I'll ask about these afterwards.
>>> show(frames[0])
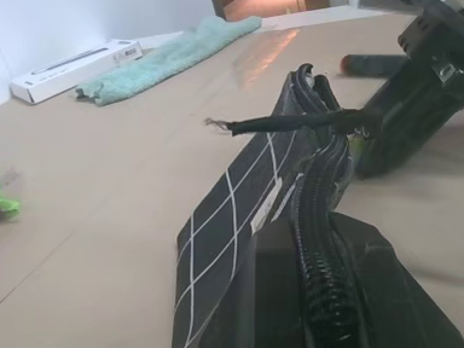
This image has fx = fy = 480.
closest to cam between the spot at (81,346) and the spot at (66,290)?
the spot at (81,346)

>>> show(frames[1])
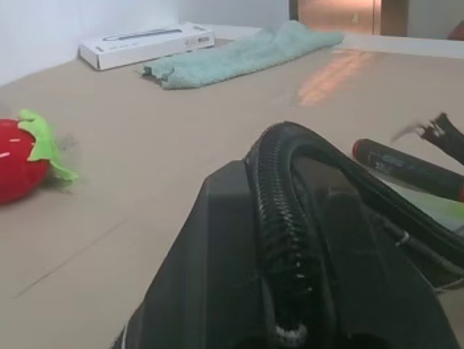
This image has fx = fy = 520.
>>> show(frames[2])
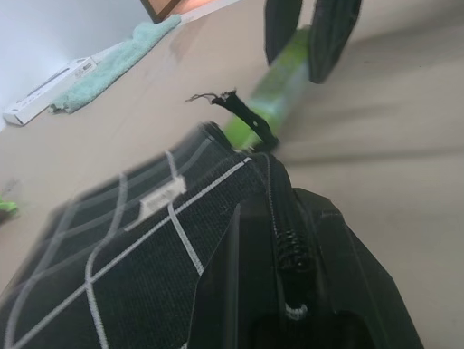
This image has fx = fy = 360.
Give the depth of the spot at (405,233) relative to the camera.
155 millimetres

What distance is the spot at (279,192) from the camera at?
84 millimetres

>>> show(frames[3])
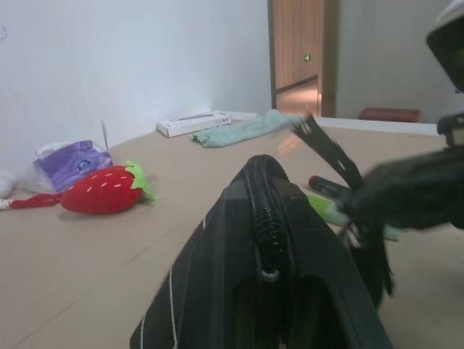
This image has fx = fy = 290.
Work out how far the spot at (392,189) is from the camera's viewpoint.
120 millimetres

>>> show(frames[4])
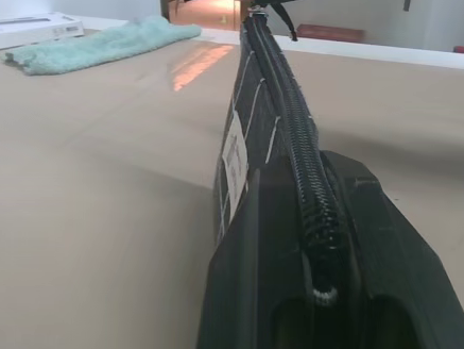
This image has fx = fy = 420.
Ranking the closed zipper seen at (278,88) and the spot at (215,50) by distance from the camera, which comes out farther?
the spot at (215,50)

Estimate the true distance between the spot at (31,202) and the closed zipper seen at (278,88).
239 millimetres

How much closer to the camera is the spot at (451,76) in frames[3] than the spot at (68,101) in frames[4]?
301 millimetres

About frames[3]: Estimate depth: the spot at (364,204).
124 millimetres

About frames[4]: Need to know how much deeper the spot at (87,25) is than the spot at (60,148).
393 millimetres

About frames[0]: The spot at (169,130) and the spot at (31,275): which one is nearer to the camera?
the spot at (31,275)

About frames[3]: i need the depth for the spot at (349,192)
135 millimetres

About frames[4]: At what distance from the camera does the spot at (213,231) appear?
268 millimetres

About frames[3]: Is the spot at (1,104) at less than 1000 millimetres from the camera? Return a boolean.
true

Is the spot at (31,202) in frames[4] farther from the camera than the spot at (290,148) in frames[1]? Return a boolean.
true

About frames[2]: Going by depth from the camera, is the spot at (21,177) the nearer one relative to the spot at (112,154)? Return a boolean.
false

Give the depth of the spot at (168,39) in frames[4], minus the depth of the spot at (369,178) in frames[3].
519 millimetres

